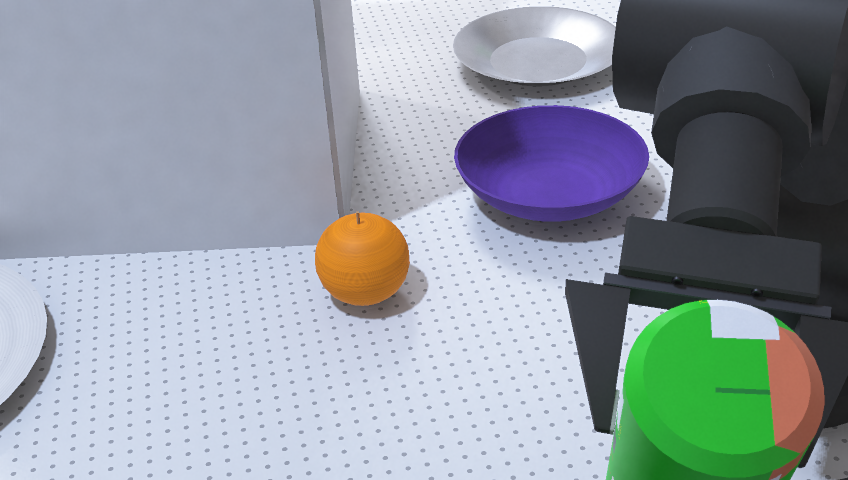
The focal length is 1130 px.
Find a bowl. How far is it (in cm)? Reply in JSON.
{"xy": [551, 161], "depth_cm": 101.9}
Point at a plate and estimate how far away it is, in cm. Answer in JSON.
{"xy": [536, 45], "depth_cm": 120.9}
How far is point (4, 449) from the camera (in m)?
0.77
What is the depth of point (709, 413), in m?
0.39
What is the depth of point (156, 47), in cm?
83.4
